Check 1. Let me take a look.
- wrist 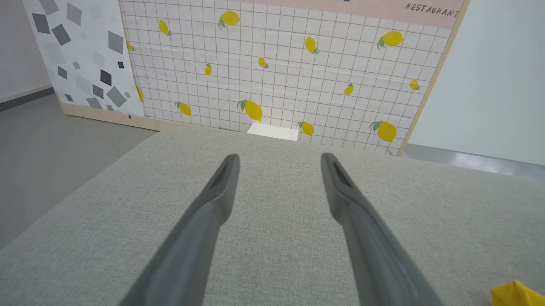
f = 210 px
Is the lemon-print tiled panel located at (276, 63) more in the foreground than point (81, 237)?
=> no
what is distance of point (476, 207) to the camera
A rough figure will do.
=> 298 millimeters
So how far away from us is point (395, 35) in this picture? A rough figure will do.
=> 719 millimeters
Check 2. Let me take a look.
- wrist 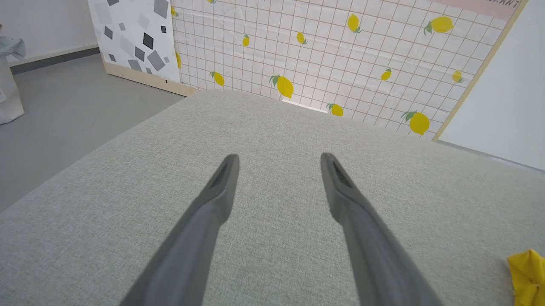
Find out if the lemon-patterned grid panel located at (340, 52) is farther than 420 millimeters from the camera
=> yes
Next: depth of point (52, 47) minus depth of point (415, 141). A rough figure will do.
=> 882 millimeters
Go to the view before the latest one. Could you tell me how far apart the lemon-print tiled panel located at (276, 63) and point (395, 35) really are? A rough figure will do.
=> 438 millimeters
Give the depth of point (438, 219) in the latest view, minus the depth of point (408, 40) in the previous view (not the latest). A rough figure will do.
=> -484 millimeters
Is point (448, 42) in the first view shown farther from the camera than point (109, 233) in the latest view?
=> yes
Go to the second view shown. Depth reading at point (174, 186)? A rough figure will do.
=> 237 millimeters
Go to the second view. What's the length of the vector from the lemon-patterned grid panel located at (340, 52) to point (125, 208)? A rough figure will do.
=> 857 millimeters
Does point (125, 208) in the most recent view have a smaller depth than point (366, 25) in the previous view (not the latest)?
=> yes
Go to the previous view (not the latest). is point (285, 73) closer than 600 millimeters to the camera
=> no
